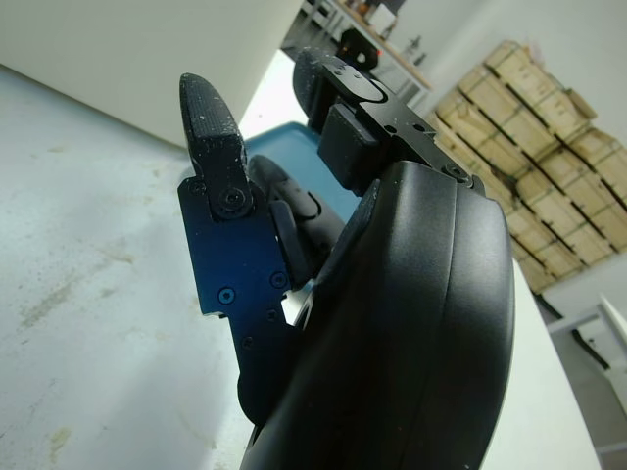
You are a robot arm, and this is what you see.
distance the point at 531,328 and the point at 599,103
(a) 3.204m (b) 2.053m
(a) 3.204m

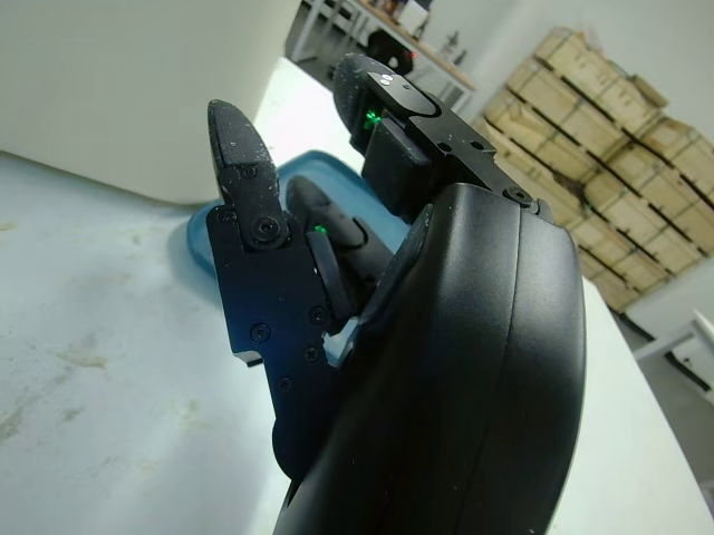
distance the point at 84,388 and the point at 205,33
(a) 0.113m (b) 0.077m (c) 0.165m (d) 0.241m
(c) 0.165m

